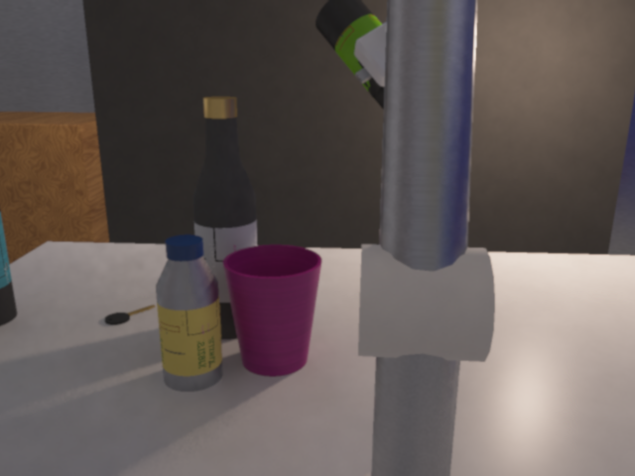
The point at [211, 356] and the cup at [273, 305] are 68 millimeters apart.
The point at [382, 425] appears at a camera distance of 287 millimeters.
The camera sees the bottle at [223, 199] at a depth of 531 millimeters.
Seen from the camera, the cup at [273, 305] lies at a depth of 476 millimeters.
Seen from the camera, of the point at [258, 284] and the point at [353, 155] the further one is the point at [353, 155].
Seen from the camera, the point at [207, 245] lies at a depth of 545 millimeters.
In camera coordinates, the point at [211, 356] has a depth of 485 millimeters.
